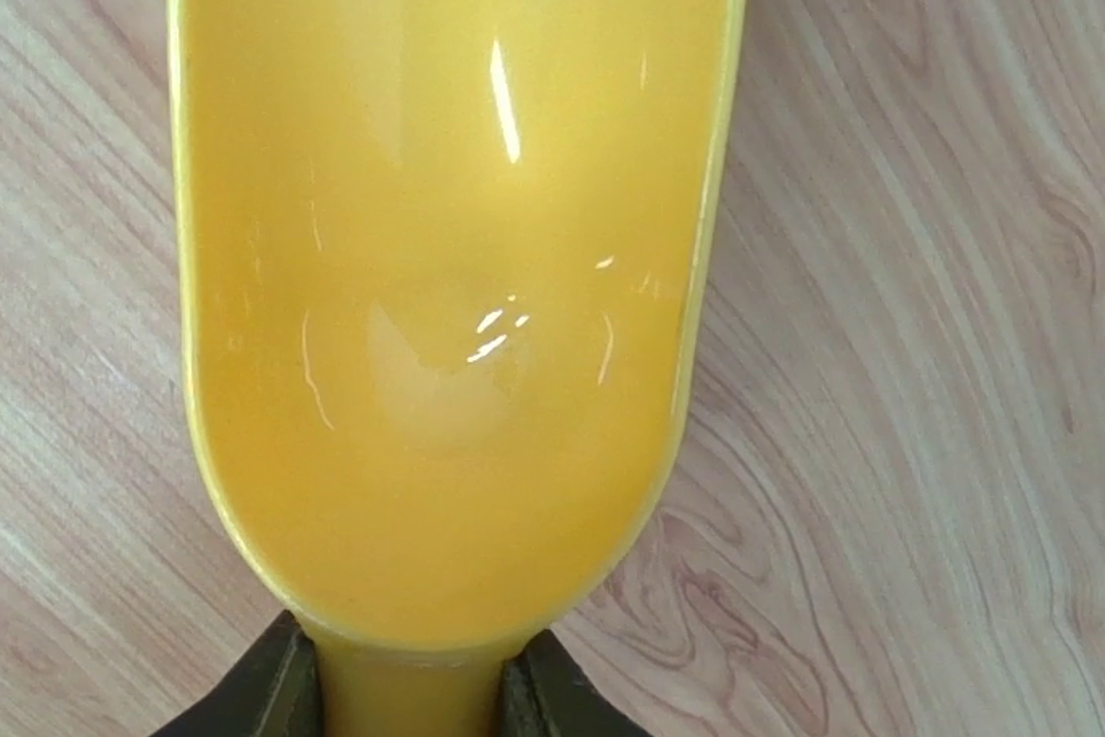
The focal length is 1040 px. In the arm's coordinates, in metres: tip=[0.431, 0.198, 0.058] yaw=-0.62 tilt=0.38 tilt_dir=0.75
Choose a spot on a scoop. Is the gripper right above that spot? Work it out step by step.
Scoop: at (449, 304)
Spot straight below the gripper: (398, 637)
Offset right in the picture ~ 0.007 m
Offset up in the picture ~ 0.050 m
Picture right, in the arm's axes = (cos(yaw), sin(yaw)) = (cos(-0.62), sin(-0.62)) = (0.814, -0.581)
Picture up, in the arm's axes = (-sin(yaw), cos(yaw)) = (0.581, 0.814)
Move = offset right * picture right + offset up * picture up = 0.007 * (0.814, -0.581) + 0.050 * (0.581, 0.814) = (0.035, 0.037) m
Target = tip + move = (0.431, 0.198) + (0.035, 0.037) = (0.466, 0.235) m
Distance to move = sqrt(0.035**2 + 0.037**2) = 0.051 m
Lined up (within 0.02 m)? 0.051 >= 0.02, so no
